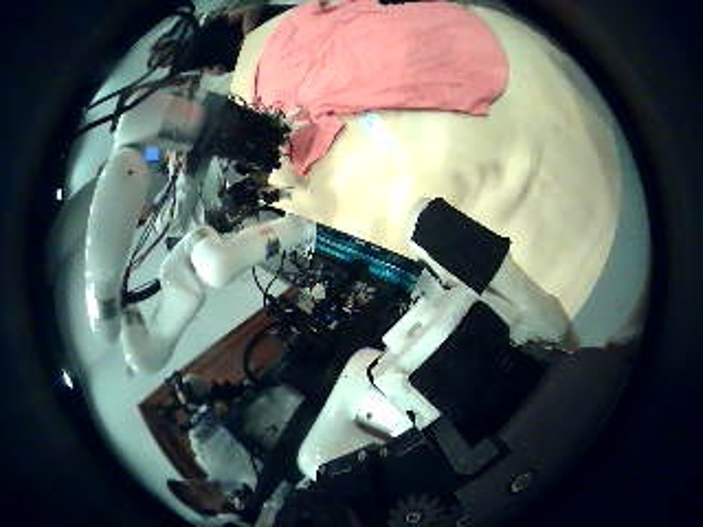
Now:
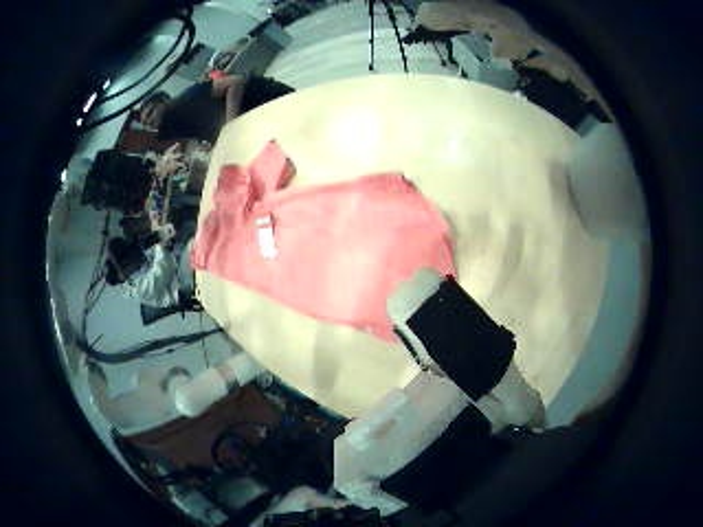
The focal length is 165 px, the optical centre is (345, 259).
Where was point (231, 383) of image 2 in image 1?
[272, 242]
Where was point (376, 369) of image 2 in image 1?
[452, 164]
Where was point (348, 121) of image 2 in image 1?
out of view
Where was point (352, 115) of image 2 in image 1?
out of view
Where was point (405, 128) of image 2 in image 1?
out of view
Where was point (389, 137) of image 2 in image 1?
out of view
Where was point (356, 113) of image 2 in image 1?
out of view
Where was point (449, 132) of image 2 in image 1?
out of view
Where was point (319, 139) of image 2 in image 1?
out of view
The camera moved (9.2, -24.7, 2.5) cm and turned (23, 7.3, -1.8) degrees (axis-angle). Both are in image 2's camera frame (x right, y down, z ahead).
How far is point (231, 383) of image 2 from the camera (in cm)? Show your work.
In image 1: (272, 242)
Lens distortion: too large to triangulate
Depth: about 33.5 cm
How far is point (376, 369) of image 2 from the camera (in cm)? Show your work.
In image 1: (452, 164)
Lens distortion: too large to triangulate
Depth: about 26.0 cm
